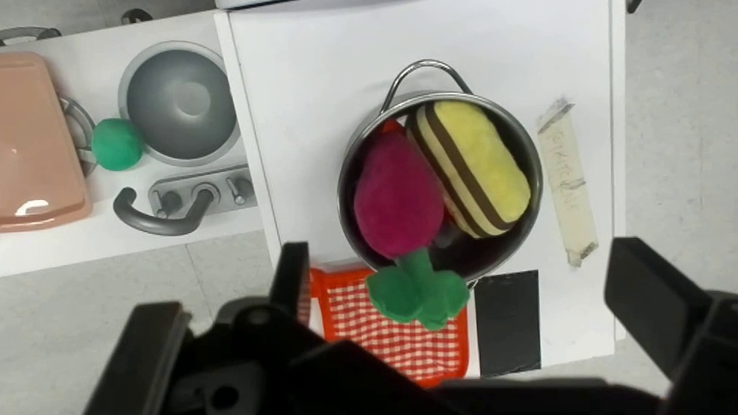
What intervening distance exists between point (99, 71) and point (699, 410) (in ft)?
2.489

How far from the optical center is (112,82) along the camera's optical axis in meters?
0.700

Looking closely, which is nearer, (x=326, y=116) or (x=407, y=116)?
(x=407, y=116)

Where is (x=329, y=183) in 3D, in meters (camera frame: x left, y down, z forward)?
(0.027, -0.017, 0.372)

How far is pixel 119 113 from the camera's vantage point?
0.710m

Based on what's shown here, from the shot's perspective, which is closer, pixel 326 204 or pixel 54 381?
pixel 326 204

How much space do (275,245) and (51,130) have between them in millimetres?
470

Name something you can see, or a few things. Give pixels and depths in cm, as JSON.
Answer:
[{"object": "steel pot", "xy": [474, 255], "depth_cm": 33.9}, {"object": "green ball", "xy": [116, 144], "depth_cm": 67.9}, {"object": "grey sink", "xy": [181, 98], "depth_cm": 75.2}, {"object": "red checked mat", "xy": [393, 337], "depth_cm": 40.4}, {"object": "grey faucet", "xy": [163, 223], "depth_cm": 60.2}, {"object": "magenta toy", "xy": [398, 195], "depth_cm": 29.6}]

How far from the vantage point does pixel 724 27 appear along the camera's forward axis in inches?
45.57

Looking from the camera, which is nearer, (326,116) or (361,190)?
(361,190)

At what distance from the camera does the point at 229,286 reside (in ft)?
4.190

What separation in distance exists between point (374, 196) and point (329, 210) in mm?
86

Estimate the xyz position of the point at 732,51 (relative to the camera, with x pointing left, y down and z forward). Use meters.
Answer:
(-0.773, -0.334, 1.176)

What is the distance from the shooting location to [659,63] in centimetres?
117.2

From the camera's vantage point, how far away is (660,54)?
116.6cm

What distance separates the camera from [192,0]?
3.576 ft

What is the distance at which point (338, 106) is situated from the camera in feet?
1.173

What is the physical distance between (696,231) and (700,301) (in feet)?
4.545
